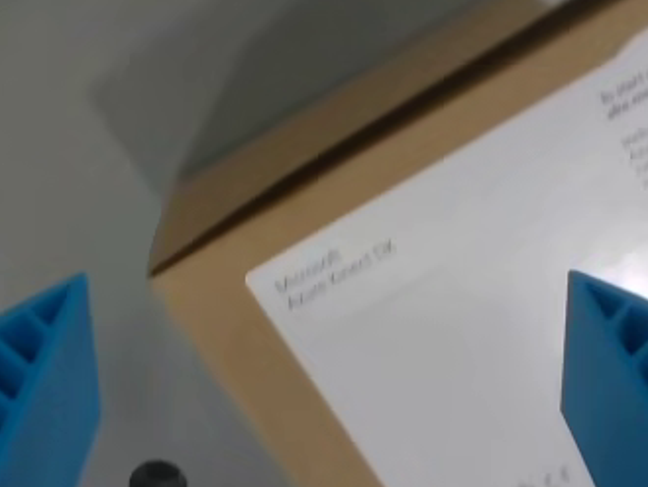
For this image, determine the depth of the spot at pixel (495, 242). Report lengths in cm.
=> 27.0 cm
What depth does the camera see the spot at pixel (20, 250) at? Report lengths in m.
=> 0.336 m
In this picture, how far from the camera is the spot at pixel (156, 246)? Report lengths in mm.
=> 286 mm
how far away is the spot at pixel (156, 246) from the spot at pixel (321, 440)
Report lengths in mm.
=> 62 mm
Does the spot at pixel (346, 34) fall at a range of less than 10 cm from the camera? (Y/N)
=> N
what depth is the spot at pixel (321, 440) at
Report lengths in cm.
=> 28.9 cm
